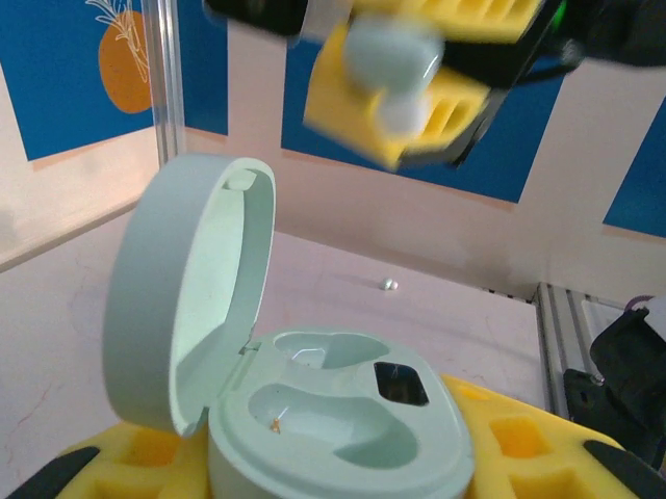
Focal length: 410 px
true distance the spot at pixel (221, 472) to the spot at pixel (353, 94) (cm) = 7.8
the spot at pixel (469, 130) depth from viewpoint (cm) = 13.9
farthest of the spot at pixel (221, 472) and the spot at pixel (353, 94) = spot at pixel (353, 94)
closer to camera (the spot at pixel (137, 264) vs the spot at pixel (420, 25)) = spot at pixel (137, 264)
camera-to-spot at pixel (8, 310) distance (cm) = 49.1
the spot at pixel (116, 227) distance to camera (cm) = 68.8
